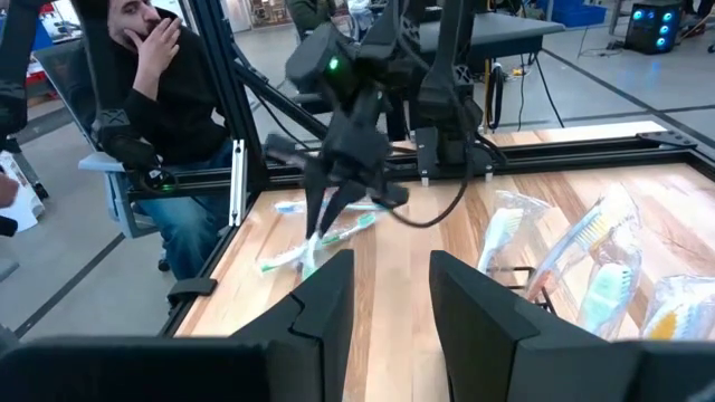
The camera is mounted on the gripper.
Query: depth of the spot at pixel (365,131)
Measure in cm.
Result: 40.8 centimeters.
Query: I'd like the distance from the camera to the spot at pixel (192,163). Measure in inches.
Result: 48.8 inches.
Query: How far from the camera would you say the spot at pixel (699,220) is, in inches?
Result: 18.3 inches.
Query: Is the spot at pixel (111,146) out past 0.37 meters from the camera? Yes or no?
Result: Yes.
